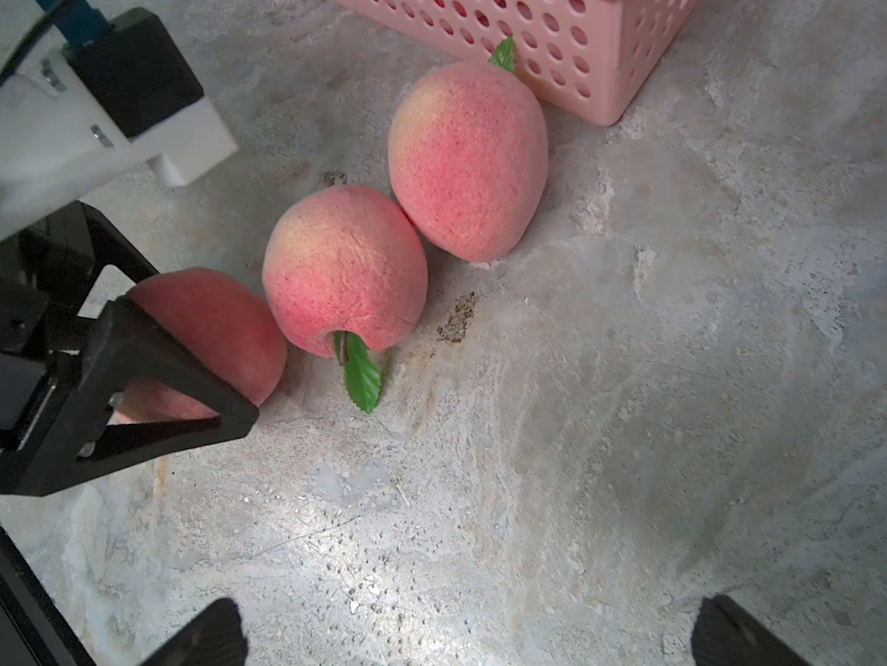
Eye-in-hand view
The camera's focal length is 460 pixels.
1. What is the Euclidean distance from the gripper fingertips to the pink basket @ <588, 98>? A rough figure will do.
0.22 m
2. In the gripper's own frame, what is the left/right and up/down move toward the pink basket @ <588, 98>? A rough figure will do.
0.06 m to the right, then 0.09 m up
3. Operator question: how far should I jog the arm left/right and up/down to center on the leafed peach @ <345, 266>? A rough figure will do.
0.05 m to the left, then 0.04 m up
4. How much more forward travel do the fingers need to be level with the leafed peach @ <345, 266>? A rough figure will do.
0.12 m
